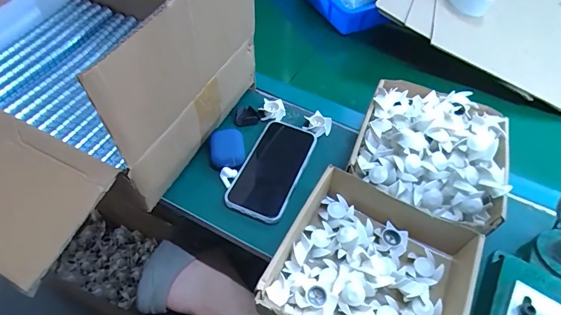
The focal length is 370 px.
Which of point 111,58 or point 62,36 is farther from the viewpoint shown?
point 62,36

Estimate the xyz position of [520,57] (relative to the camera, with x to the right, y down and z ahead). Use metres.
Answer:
(0.483, -0.202, 0.741)

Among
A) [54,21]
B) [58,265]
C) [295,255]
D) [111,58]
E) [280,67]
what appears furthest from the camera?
[280,67]

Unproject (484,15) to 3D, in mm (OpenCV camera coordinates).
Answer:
(425, -295, 768)

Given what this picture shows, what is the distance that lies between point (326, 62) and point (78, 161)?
0.632 metres

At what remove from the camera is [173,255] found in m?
0.569

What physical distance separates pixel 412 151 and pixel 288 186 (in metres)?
0.171

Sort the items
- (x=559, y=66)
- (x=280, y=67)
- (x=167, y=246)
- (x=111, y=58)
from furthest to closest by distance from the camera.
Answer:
(x=280, y=67)
(x=559, y=66)
(x=167, y=246)
(x=111, y=58)

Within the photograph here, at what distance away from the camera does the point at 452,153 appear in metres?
0.506

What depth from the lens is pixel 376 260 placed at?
0.427 meters

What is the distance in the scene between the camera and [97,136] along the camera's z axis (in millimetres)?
493

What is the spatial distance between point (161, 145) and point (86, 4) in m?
0.390

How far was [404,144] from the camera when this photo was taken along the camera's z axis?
47.9cm

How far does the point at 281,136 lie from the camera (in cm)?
57.2

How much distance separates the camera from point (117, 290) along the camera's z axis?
1.010 m

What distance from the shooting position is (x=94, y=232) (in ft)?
3.717

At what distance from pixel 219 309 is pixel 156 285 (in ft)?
0.331

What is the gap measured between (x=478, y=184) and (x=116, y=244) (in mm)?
996

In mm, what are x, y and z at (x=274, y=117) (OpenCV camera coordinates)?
(-10, -66, 603)

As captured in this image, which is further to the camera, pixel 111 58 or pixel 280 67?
pixel 280 67

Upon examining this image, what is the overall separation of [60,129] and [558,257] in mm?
654

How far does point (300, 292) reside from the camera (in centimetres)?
41.9

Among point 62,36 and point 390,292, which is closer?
point 390,292
